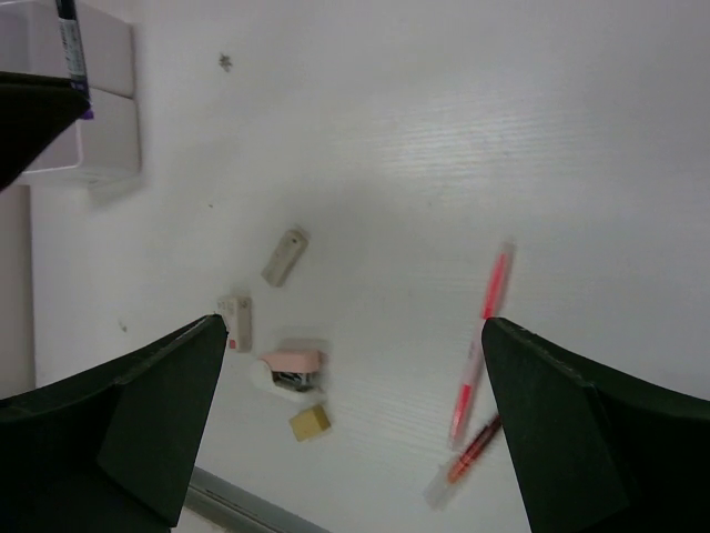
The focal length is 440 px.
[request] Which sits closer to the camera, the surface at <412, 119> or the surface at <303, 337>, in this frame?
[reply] The surface at <412, 119>
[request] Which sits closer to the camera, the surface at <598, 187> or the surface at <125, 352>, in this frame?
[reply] The surface at <598, 187>
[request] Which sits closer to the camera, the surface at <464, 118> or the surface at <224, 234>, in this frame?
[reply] The surface at <464, 118>
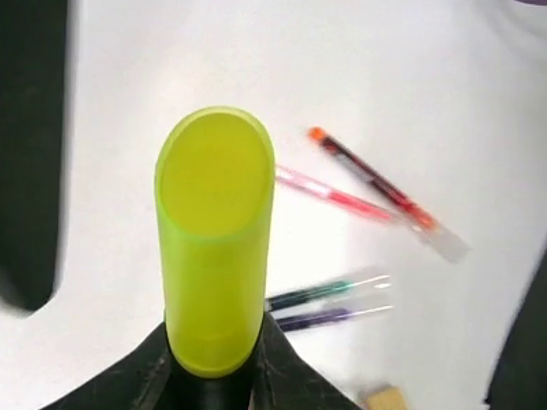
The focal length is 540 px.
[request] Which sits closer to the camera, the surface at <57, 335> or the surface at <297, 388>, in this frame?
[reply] The surface at <297, 388>
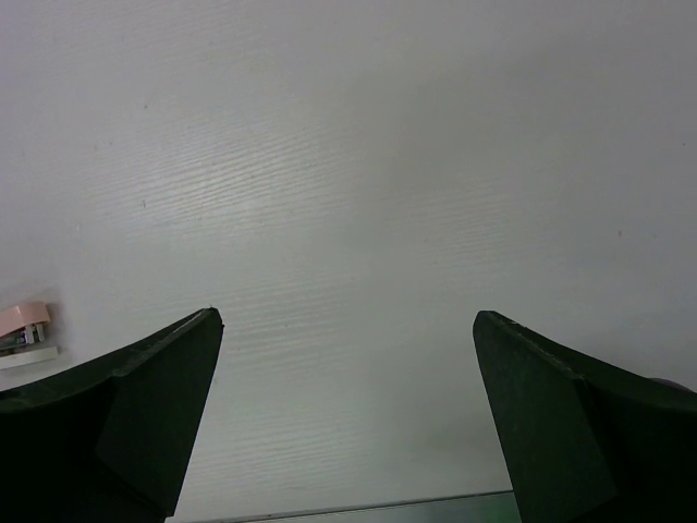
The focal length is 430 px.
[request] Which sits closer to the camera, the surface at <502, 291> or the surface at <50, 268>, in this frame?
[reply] The surface at <502, 291>
